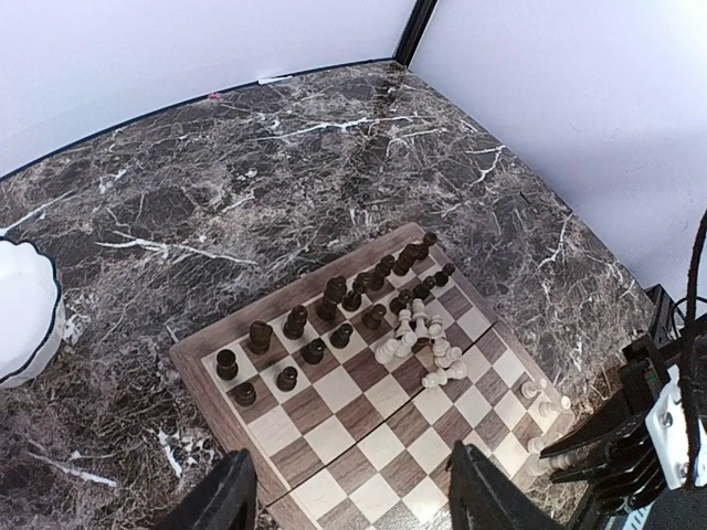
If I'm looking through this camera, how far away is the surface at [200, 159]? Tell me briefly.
42.2 centimetres.
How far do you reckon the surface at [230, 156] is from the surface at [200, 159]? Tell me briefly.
roughly 3.7 centimetres
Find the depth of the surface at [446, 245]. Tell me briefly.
About 44.7 centimetres.
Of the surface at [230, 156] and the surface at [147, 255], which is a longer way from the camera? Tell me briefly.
The more distant is the surface at [230, 156].
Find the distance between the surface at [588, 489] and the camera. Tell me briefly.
It's 31.1 centimetres away.
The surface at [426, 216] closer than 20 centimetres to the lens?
no
